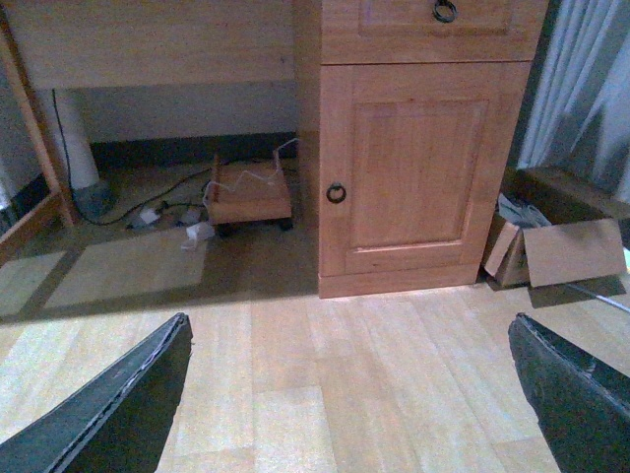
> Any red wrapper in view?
nope
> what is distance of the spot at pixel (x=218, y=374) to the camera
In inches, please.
Its depth is about 30.2 inches.
